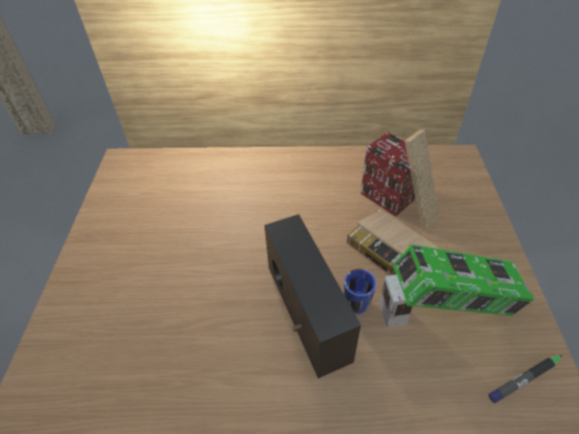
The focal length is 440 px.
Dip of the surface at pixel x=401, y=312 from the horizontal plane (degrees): 90 deg
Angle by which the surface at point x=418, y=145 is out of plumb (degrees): 23 deg
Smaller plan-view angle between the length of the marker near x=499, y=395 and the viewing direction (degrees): 67 deg
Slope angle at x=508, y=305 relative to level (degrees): 90 deg
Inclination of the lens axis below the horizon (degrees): 49 deg
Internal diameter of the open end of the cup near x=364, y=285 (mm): 42 mm
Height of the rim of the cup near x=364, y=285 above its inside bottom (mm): 53 mm
